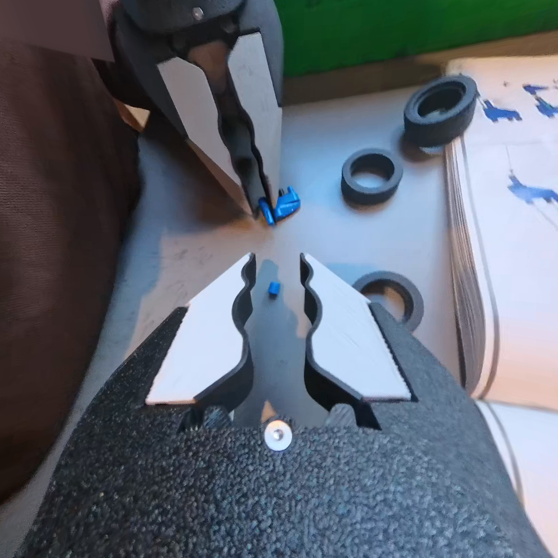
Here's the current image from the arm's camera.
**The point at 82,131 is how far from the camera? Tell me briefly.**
Roughly 179 millimetres.

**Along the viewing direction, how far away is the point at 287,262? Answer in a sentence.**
It's about 180 millimetres away.

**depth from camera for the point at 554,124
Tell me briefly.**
159 millimetres or so.

